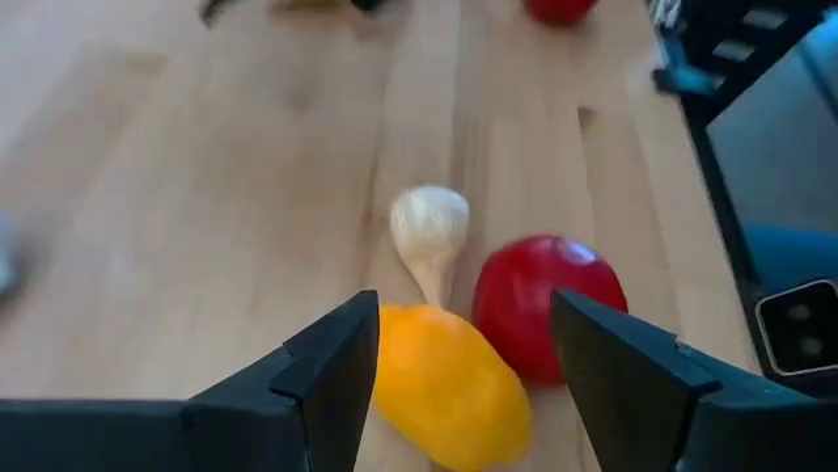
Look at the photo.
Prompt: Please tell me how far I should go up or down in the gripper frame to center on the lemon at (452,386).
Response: Move the gripper 4.8cm down.

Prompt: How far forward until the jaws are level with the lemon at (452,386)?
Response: 3.1cm more.

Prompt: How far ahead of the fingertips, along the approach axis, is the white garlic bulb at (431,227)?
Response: About 9.5cm, forward only.

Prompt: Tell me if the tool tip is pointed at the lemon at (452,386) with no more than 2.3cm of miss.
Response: nope

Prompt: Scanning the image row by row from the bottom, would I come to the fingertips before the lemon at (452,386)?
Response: Nope.

